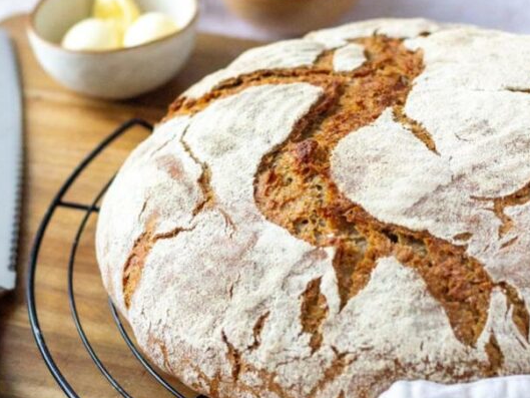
Need the closer of the white butter at (92, 35) and the black wire cooling rack to the camera.
=> The black wire cooling rack
Let me know the length of the white butter at (92, 35).
=> 3.4 centimeters
I want to know how far the small ceramic bowl at (120, 60) is from the black wire cooling rack at (147, 368).
=> 21.2 centimeters
